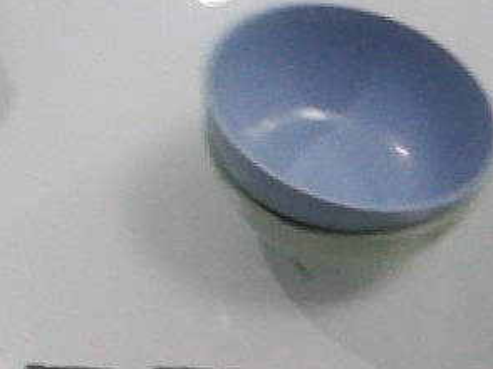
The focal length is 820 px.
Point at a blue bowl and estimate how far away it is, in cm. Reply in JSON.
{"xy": [351, 126], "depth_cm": 43.4}
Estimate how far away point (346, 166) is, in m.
0.424
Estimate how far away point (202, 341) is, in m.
0.394
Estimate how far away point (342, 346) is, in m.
0.384
